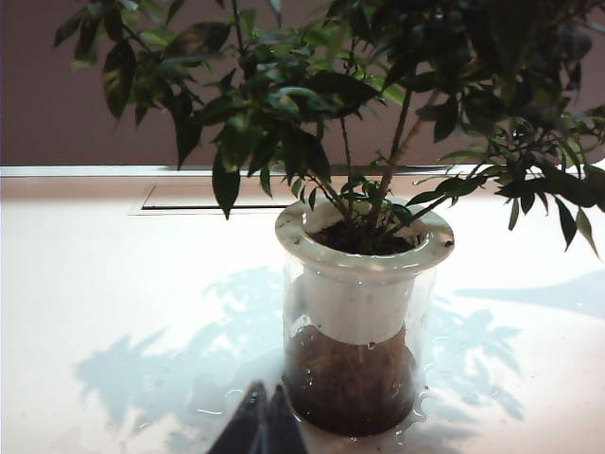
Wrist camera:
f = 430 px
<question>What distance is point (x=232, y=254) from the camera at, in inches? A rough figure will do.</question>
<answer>Roughly 20in.</answer>
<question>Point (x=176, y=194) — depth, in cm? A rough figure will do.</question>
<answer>It's 67cm away.</answer>
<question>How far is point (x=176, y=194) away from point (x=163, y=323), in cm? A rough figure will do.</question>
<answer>31cm</answer>
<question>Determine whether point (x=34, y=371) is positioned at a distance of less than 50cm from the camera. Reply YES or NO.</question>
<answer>YES</answer>
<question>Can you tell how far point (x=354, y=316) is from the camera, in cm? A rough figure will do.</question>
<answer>The camera is 26cm from point (x=354, y=316).</answer>
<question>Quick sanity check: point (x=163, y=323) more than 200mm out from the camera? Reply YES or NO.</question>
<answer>YES</answer>
